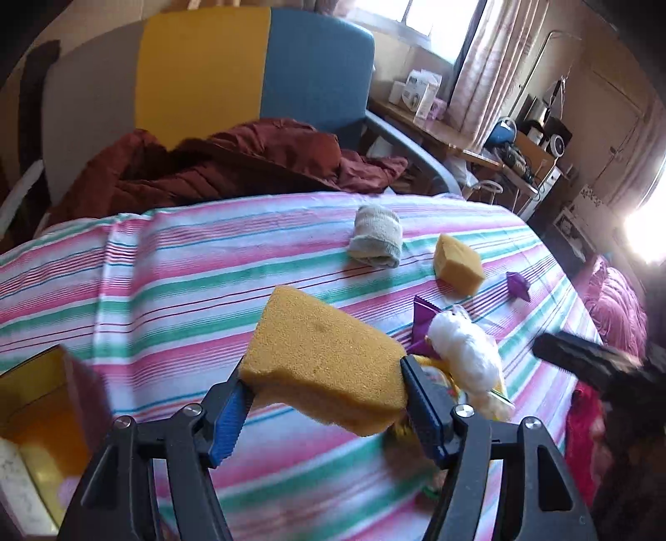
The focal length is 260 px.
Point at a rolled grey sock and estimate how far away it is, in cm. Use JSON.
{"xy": [376, 244], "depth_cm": 25.3}
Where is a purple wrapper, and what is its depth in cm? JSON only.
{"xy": [517, 286], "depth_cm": 30.9}
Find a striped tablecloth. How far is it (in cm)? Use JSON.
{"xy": [179, 291], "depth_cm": 20.0}
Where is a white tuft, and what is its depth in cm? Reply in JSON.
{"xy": [465, 355], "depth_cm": 16.1}
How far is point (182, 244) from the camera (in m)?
0.23
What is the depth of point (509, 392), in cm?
22.2
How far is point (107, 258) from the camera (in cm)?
19.2
